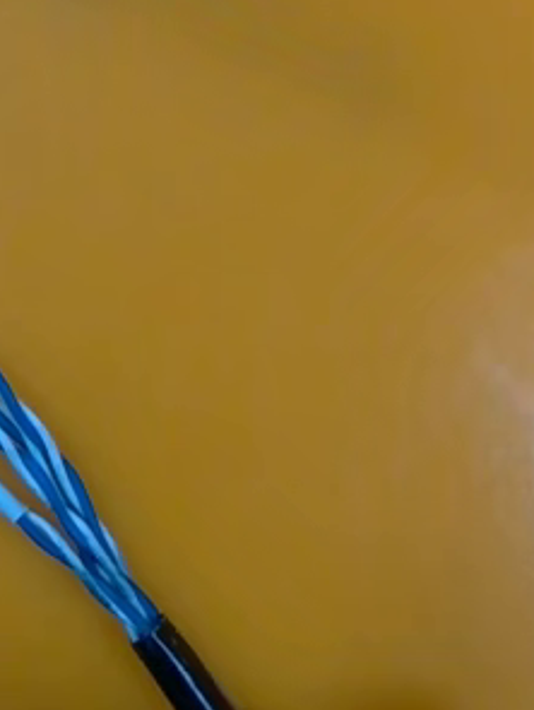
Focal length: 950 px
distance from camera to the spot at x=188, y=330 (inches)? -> 4.4
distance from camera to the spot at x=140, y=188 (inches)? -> 4.4
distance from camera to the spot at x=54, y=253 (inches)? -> 4.3
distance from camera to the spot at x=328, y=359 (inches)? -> 4.5
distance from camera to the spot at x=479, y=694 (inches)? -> 4.5
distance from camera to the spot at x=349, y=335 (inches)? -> 4.5
